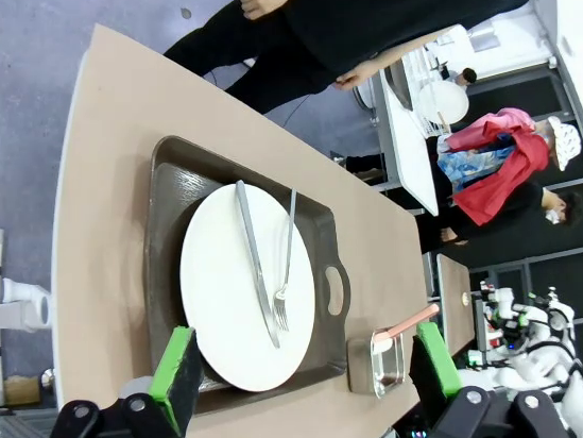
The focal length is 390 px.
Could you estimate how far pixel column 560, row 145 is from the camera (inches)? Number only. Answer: 64.6
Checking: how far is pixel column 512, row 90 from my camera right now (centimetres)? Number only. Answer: 437.3
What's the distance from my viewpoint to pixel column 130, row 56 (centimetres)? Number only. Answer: 39.1
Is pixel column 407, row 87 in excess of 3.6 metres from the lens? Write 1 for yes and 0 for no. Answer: 0
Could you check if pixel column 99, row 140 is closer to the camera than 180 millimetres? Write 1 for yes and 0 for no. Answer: 0
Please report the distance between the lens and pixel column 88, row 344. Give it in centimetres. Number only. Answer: 29.1
